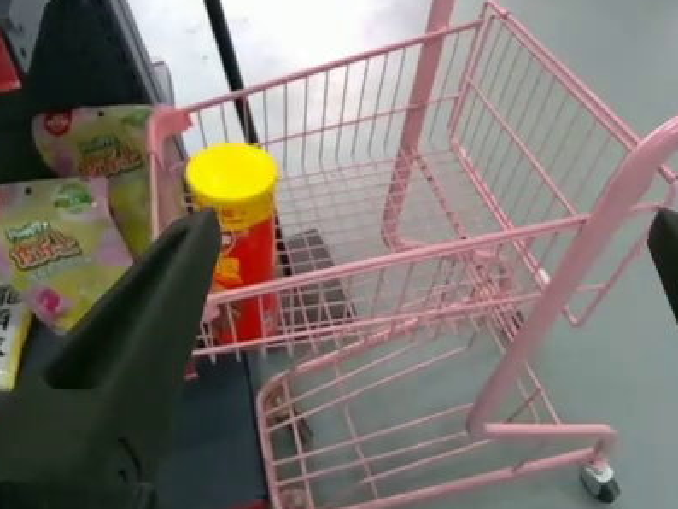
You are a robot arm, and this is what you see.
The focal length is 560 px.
Q: Find the distance between the surface at x=224, y=157 and the camera. [cm]
A: 44.9 centimetres
Q: Length of the straight line joining the surface at x=67, y=231 and the surface at x=224, y=157 (cm)?
A: 28.5 centimetres
Q: I want the one farther from the camera, the surface at x=316, y=11 or the surface at x=227, y=407.
A: the surface at x=316, y=11
Q: Is the surface at x=86, y=36 or the surface at x=624, y=291 the nearer one?
A: the surface at x=86, y=36
Q: Which is further off, the surface at x=67, y=231 or the surface at x=221, y=402?
A: the surface at x=221, y=402
Q: If I drew a straight line from the surface at x=316, y=11 to the surface at x=624, y=291, how long would it be (cm)?
A: 167.7 centimetres
